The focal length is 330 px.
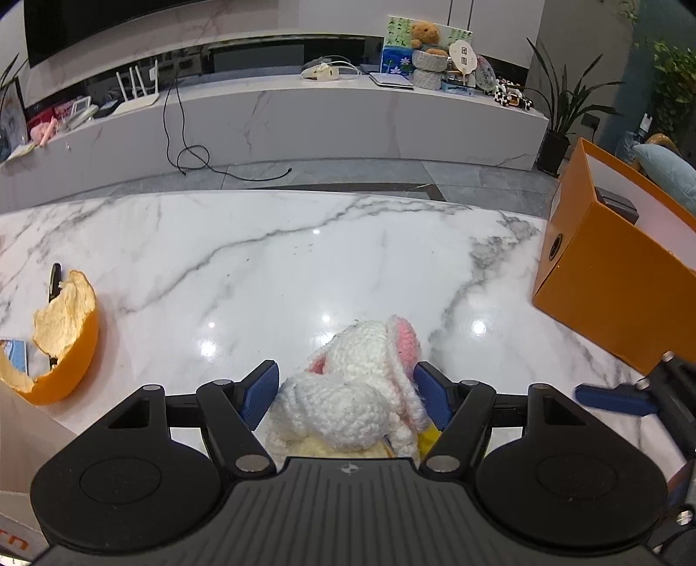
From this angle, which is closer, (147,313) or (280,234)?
(147,313)

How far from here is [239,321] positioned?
23.5 cm

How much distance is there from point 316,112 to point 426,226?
0.967m

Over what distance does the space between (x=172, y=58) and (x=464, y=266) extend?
1418mm

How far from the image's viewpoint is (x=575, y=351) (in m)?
0.235

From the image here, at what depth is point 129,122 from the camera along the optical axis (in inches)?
35.67

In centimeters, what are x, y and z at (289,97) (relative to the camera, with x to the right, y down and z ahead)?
(-21.1, -69.3, 100.5)

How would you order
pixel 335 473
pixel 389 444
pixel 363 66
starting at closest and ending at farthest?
1. pixel 335 473
2. pixel 389 444
3. pixel 363 66

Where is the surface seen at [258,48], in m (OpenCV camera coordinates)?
(-0.377, -1.015, 1.040)

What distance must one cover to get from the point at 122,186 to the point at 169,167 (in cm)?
23.7

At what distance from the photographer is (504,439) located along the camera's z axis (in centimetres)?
18.5

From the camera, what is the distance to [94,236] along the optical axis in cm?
28.9

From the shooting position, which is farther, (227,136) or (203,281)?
(227,136)

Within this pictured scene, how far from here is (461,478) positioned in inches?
2.22

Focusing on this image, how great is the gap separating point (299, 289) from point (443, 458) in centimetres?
21.0

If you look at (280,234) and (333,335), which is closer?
(333,335)

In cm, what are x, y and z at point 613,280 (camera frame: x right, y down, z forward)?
(21.3, -0.9, 19.7)

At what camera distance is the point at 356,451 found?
115mm

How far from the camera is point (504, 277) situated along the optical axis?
28.6 cm

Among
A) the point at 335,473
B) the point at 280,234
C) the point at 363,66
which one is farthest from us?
the point at 363,66

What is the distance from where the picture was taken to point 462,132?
1197 millimetres

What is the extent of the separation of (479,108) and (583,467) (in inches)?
55.78

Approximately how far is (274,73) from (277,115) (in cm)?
30.5
